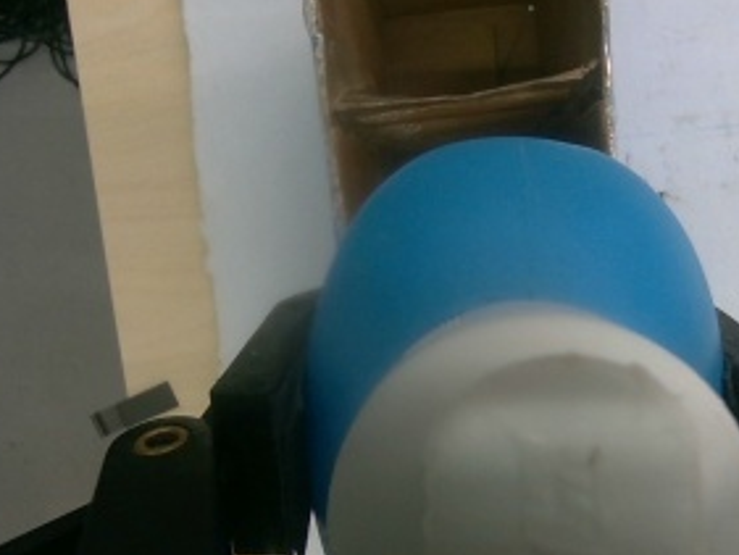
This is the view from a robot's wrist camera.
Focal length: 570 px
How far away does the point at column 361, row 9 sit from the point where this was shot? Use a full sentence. The distance between the camera and the point at column 361, row 9 comes out to 297 mm.
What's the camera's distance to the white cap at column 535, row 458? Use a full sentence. Relative to the camera, the white cap at column 535, row 458 sits at a depth of 53 mm.
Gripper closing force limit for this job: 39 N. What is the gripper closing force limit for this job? The gripper closing force limit is 39 N.
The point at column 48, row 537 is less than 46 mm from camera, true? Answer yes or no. No
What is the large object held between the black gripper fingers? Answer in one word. Bottle
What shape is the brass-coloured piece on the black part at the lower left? A small round ring
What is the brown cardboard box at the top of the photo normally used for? It is normally used for holding or storing things.
